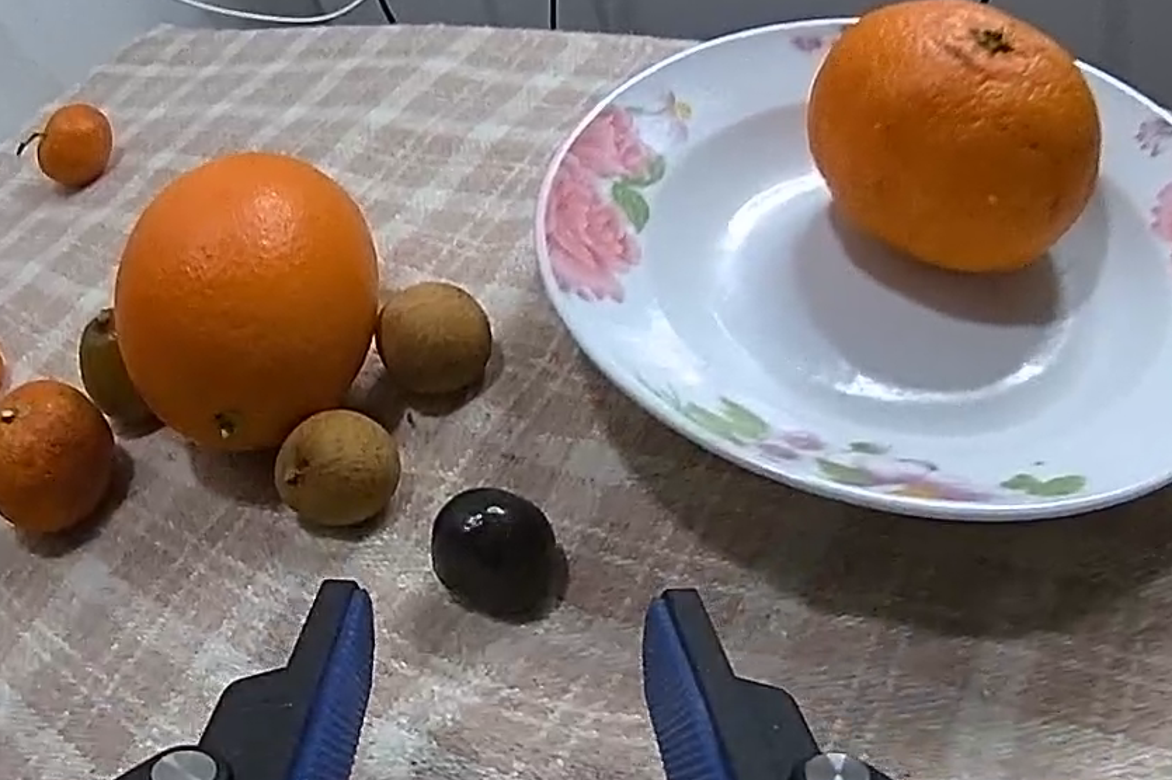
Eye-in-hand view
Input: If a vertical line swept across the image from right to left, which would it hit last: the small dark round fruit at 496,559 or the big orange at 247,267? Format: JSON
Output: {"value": "the big orange"}
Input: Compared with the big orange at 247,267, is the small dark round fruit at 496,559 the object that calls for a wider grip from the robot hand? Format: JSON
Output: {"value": "no"}
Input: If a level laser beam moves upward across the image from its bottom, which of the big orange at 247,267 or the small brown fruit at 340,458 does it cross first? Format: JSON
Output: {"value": "the small brown fruit"}
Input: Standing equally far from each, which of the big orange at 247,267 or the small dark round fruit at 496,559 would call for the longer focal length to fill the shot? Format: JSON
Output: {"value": "the small dark round fruit"}
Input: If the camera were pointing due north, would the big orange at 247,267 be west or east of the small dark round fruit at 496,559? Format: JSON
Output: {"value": "west"}
